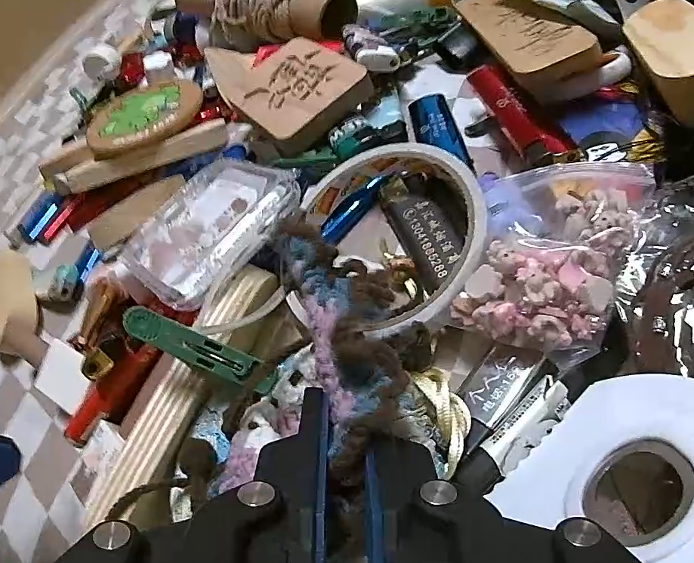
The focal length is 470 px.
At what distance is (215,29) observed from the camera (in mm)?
319

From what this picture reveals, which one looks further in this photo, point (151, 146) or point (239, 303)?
point (151, 146)

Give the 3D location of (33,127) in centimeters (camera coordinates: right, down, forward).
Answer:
(-40.8, -20.2, 48.3)

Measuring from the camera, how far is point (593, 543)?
0.062m

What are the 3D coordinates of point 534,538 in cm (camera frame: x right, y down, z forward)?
(3.4, 4.6, 7.0)

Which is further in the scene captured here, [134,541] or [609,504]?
[609,504]

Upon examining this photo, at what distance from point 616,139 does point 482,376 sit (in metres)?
0.114

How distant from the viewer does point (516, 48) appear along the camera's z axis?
0.189m

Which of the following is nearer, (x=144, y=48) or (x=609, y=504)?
(x=609, y=504)

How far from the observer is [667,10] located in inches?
5.80

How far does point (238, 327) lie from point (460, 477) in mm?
95

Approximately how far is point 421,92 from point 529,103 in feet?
0.287

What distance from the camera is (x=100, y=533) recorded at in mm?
64

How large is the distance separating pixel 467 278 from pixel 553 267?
1.14 inches

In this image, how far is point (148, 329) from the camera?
0.140 meters

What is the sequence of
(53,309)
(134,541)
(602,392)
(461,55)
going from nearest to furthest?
(134,541)
(602,392)
(461,55)
(53,309)

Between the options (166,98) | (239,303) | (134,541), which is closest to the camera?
(134,541)

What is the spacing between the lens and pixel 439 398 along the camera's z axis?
0.133 m

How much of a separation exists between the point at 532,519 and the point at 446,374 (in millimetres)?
65

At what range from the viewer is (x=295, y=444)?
0.322 feet

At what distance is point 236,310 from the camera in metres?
0.173

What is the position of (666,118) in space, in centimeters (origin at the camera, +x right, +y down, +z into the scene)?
(13.0, -6.7, 14.9)

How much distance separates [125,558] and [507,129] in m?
0.195
